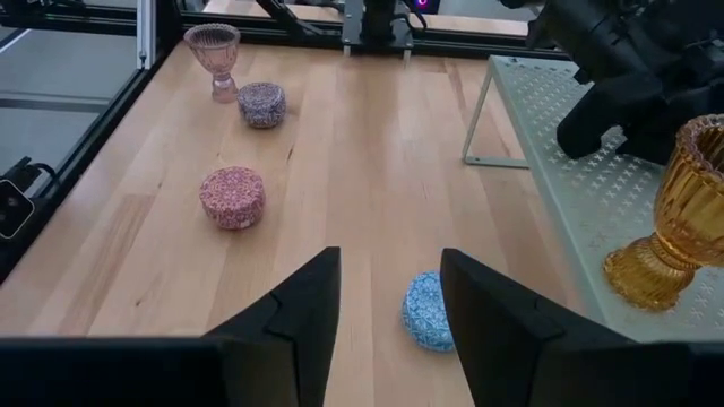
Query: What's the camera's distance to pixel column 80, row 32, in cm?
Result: 63.3 cm, roughly.
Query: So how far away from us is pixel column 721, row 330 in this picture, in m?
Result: 0.195 m.
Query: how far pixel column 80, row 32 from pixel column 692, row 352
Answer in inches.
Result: Best guess: 33.5 in.
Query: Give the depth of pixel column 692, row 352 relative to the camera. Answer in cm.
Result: The depth is 3.5 cm.
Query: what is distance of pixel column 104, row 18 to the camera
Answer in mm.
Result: I'd estimate 629 mm.
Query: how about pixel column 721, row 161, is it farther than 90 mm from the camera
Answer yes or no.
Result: Yes
